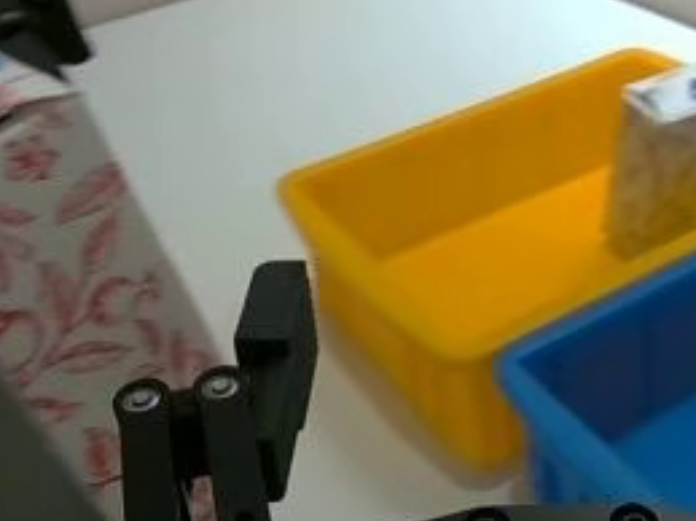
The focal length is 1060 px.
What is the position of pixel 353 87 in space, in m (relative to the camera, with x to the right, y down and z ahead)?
(0.005, -0.130, 0.790)

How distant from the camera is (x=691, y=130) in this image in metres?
0.46

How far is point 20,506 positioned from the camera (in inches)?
46.23

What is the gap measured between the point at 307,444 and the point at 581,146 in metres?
0.23

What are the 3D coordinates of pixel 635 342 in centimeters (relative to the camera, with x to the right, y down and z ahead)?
(11.5, 3.3, 41.8)

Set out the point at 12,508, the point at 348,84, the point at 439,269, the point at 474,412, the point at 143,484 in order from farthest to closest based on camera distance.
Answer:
the point at 12,508, the point at 348,84, the point at 439,269, the point at 474,412, the point at 143,484

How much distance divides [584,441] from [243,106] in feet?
1.62

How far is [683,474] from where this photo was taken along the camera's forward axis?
1.394 feet

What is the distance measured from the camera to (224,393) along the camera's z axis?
0.16 m

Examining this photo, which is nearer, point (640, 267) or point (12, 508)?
point (640, 267)

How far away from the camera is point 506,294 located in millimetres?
541

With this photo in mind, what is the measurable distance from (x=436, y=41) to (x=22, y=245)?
0.67 m

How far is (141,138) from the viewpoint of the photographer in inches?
30.72

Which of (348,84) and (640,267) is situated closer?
(640,267)

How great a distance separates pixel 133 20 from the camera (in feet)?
3.18

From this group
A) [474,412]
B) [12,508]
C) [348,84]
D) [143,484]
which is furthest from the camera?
[12,508]

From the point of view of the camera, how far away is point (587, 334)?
0.41 metres

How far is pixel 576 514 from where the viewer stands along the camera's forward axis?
4.66 inches

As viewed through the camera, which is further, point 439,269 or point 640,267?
point 439,269

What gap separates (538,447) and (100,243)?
8.88 inches

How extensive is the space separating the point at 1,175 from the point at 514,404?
9.59 inches

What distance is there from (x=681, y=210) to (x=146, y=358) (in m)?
0.35

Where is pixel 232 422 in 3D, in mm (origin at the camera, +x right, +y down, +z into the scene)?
(-16, 23, 158)
